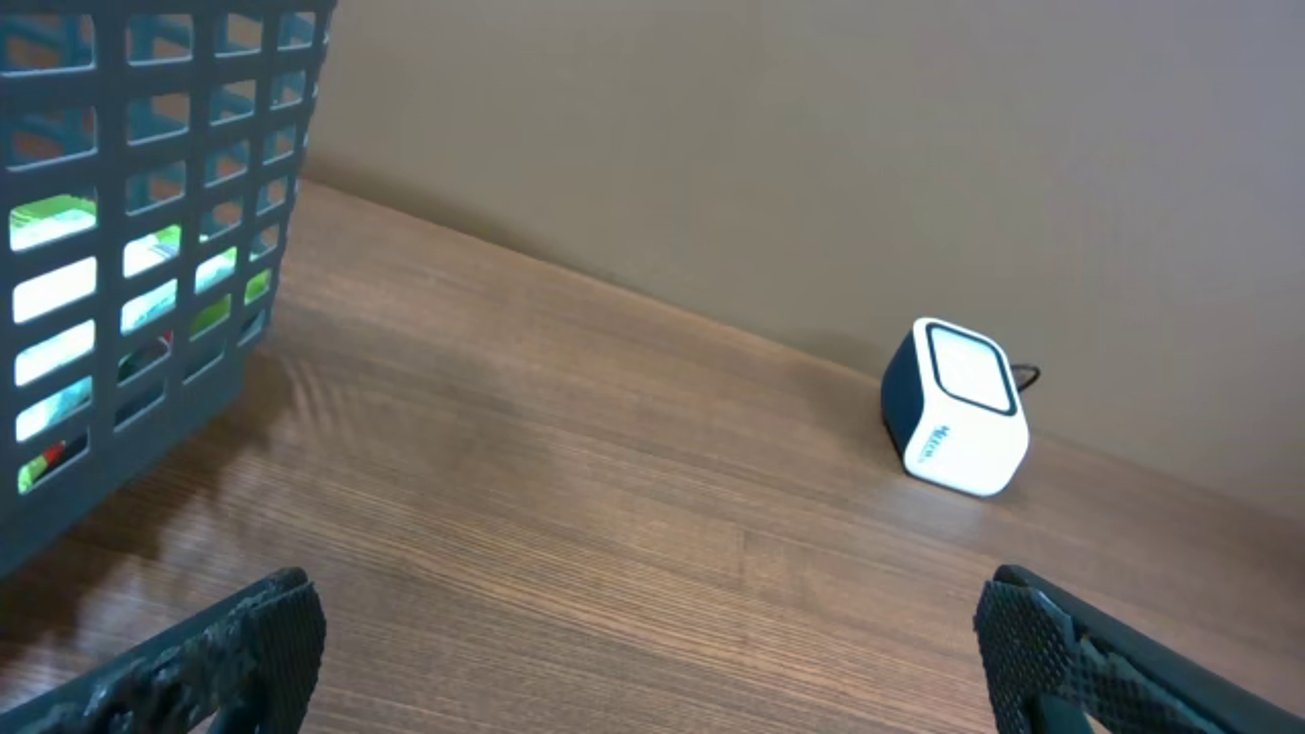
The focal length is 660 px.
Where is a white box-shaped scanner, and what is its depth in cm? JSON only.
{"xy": [949, 396], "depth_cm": 49.2}
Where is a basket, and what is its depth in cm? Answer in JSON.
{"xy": [160, 88], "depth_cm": 18.9}
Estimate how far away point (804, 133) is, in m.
0.548
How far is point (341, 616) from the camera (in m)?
0.261
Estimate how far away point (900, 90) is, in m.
0.526
